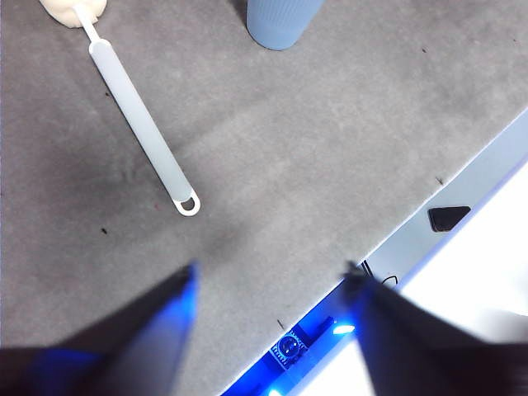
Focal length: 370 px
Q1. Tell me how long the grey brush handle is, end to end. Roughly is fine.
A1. About 166 millimeters

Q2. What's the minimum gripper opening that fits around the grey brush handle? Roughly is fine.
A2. About 18 millimeters

